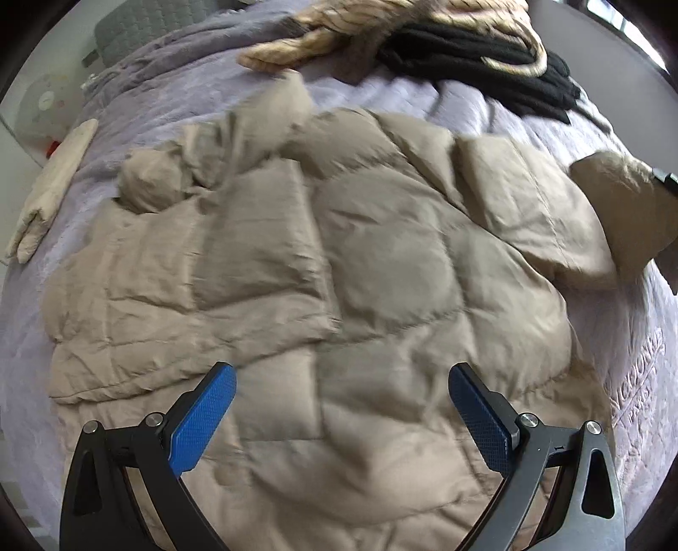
In this picture, how far from the camera is the surface at 507,441? Reply in plain English.
The surface at 507,441 sits 5.6 cm from the camera.

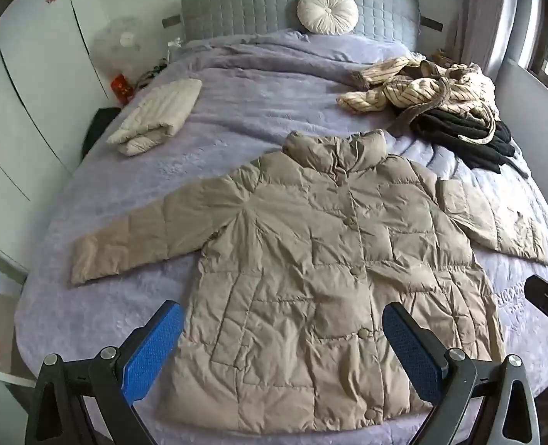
In this picture, how far from the camera is the surface at 90,227? Reply in plain English.
The surface at 90,227 sits 57.6 cm from the camera.

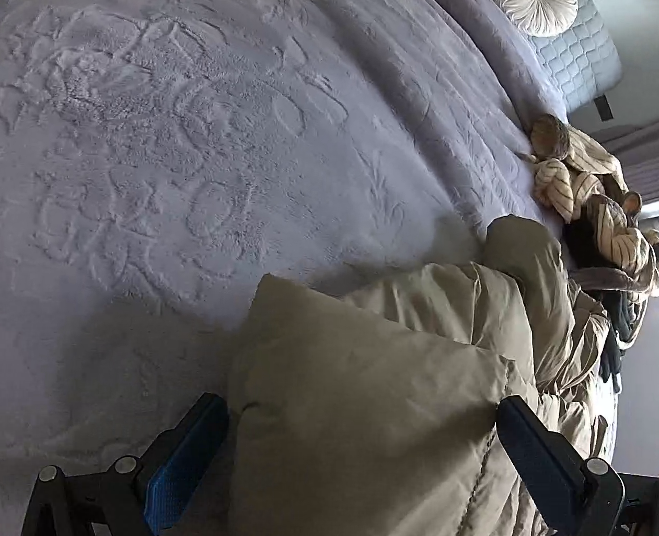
In this picture, how far from the camera is the surface at 407,92? Reply in plain English.
The surface at 407,92 sits 23.8 cm from the camera.

